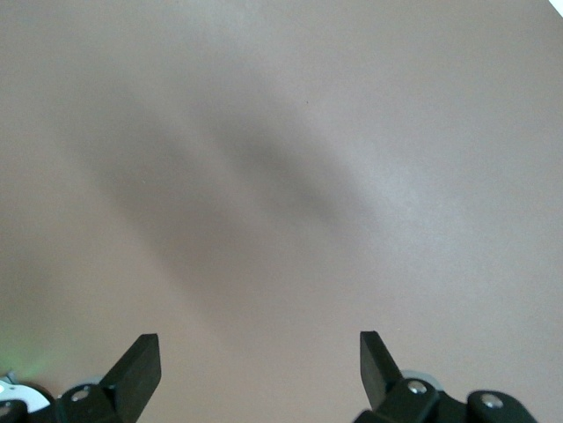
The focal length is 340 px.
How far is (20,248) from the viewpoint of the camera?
581 mm

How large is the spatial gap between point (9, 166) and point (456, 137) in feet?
2.287

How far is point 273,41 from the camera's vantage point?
46.3 centimetres

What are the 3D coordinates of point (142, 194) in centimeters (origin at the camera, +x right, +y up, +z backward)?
(-22.0, 2.9, -52.6)

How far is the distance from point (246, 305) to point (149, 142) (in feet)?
0.936

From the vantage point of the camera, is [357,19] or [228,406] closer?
[357,19]

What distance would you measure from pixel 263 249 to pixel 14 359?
0.511m

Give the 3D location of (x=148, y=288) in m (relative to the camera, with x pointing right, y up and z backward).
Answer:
(-0.214, -0.120, -0.537)

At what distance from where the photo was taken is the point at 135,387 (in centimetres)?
12.4

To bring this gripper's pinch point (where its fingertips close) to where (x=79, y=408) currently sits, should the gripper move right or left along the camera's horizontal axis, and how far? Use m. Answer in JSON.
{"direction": "left", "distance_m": 0.048}

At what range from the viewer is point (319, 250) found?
474 millimetres

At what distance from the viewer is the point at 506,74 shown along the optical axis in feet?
1.332

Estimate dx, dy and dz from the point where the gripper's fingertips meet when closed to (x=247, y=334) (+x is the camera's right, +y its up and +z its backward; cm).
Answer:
(-4.3, -12.1, -34.3)

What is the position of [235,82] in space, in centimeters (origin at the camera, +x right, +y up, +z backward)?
(-6.8, 18.4, -47.9)

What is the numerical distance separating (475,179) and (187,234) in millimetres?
403

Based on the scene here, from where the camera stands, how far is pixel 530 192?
1.349 feet

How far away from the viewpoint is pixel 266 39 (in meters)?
0.465

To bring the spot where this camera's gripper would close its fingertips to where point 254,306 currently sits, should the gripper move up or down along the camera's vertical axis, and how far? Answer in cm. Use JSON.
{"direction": "down", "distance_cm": 7.7}

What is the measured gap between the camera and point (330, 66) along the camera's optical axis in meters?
0.450

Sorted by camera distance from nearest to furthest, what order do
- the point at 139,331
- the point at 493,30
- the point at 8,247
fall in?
1. the point at 493,30
2. the point at 139,331
3. the point at 8,247

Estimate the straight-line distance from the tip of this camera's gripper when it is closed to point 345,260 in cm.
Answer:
31.8

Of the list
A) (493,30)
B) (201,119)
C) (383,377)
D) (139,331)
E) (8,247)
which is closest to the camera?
(383,377)

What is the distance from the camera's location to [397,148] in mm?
441

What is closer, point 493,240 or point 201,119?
point 493,240

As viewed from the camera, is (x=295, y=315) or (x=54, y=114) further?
(x=54, y=114)

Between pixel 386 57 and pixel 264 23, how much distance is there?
0.565 feet

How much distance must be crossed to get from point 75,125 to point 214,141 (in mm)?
239
